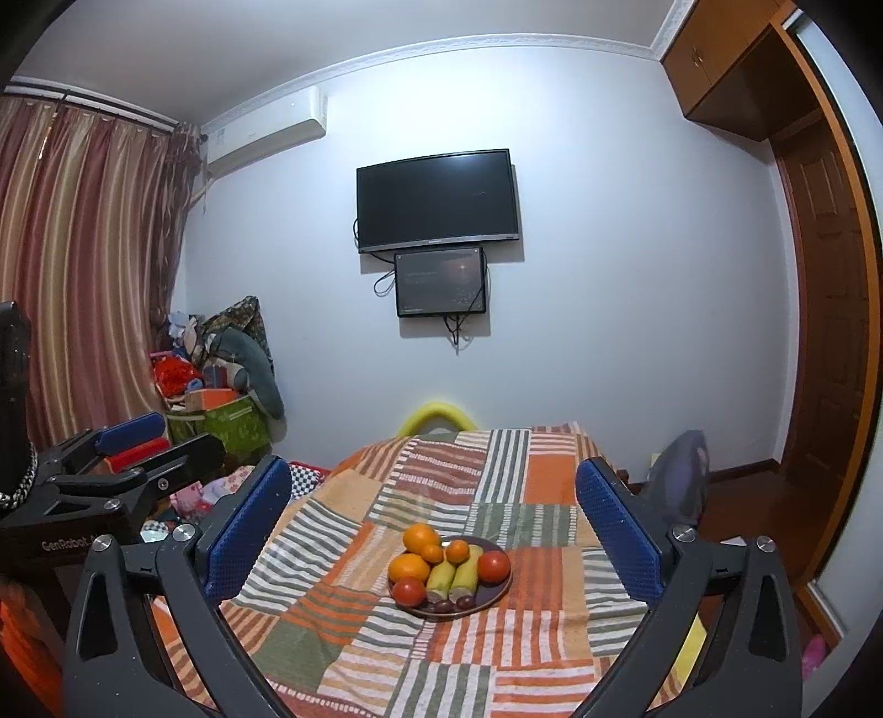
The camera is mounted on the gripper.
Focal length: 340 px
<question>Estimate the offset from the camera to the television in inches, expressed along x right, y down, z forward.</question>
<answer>(1.1, -28.5, 53.6)</answer>
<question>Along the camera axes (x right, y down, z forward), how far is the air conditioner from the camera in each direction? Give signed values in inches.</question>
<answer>(-36.4, -51.9, 55.0)</answer>
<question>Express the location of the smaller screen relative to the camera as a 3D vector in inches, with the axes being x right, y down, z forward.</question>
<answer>(1.7, -13.8, 55.6)</answer>
